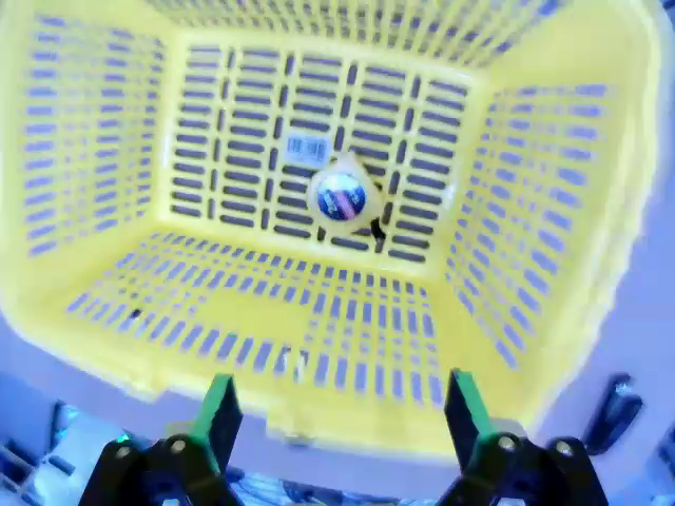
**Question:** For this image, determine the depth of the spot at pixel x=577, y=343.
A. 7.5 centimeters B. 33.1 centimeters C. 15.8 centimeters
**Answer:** C.

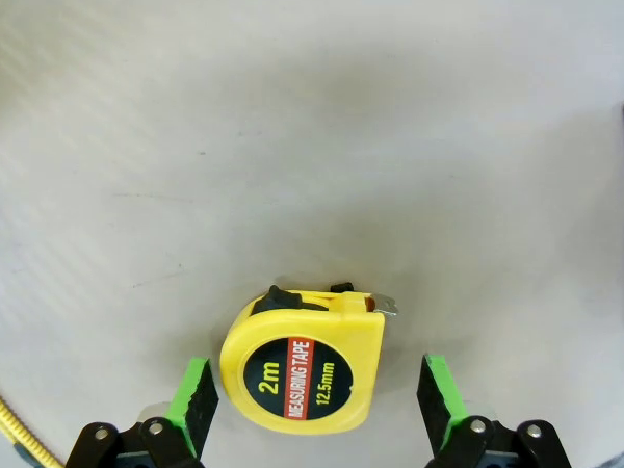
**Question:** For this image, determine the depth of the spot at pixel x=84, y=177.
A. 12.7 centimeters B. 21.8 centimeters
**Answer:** A.

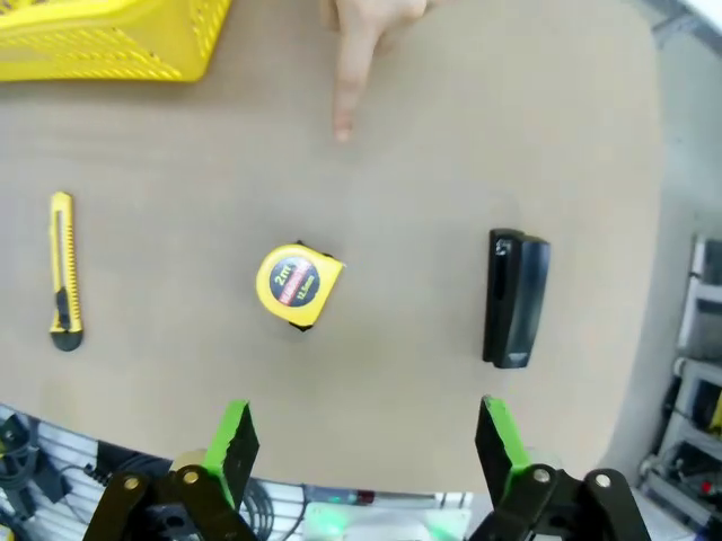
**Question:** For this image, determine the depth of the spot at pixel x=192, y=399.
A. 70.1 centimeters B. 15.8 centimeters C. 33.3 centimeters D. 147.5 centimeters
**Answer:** C.

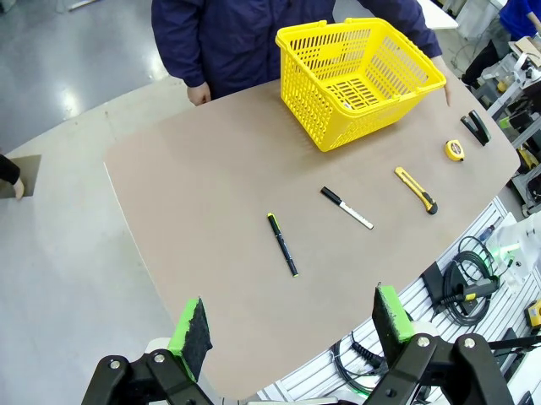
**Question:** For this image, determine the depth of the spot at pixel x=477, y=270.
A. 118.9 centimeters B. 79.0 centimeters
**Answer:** B.

